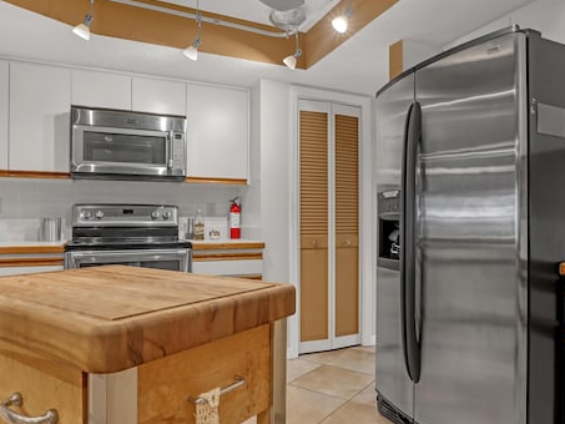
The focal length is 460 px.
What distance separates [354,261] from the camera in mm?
3945

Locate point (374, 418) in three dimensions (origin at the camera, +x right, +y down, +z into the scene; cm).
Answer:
(51, 114, 252)

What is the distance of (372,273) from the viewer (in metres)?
3.96

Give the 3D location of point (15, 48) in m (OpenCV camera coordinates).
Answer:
(-1.72, -1.06, 3.04)

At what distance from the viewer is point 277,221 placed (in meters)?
3.68

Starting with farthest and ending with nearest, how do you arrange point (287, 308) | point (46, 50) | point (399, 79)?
point (46, 50), point (399, 79), point (287, 308)

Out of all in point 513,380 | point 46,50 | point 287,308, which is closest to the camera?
point 287,308

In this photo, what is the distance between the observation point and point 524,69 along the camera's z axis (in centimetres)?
162

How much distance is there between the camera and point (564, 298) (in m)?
1.68

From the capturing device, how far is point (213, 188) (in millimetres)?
4053

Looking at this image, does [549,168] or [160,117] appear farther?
[160,117]

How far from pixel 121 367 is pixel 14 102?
316 centimetres

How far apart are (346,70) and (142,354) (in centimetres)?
299

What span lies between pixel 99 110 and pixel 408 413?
8.98 feet

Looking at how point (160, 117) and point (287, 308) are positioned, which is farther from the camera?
point (160, 117)

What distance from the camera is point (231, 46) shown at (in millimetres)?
3151

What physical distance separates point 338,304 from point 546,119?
256 cm

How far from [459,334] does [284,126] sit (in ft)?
7.54

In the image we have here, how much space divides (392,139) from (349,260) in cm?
172

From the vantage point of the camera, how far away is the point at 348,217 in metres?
3.92

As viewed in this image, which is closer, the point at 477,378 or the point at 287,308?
the point at 287,308

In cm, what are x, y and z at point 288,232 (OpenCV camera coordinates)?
(6, 16, 370)

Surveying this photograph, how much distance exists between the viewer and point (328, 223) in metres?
3.84
